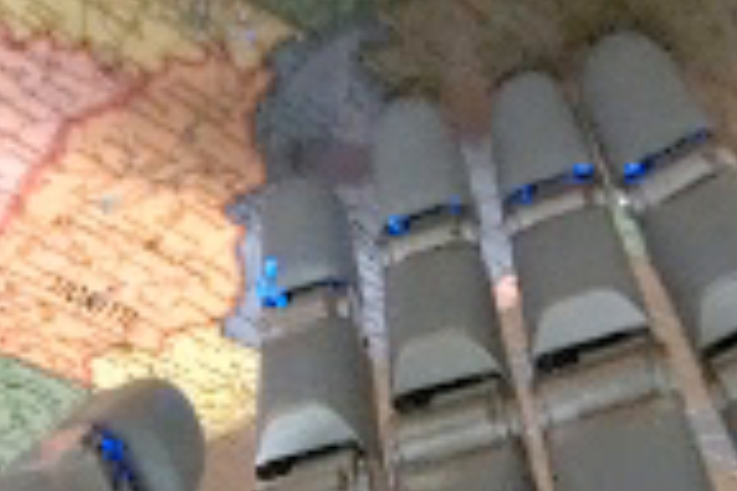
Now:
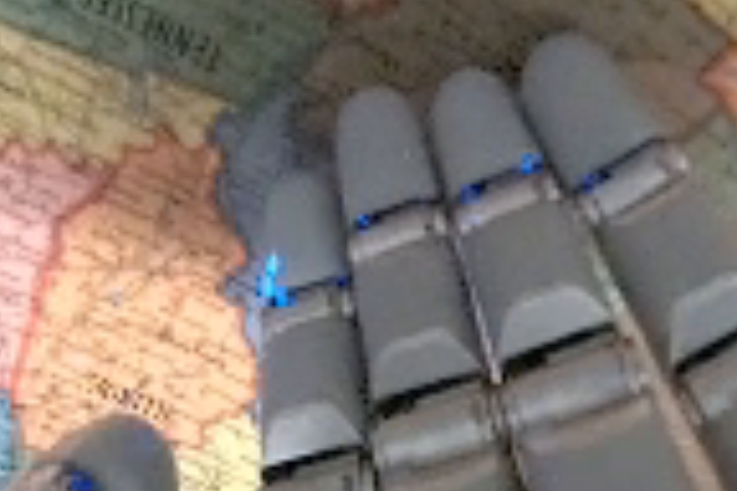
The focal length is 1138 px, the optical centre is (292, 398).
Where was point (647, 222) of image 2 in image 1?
moved
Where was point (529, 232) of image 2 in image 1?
moved
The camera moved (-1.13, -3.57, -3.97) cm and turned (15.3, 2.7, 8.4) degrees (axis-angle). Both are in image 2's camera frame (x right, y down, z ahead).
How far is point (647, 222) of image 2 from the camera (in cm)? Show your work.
Same point in image 1: it moved, so can't triangulate
Estimated depth ≈ 11.0 cm
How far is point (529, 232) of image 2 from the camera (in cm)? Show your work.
Same point in image 1: it moved, so can't triangulate
Estimated depth ≈ 11.5 cm
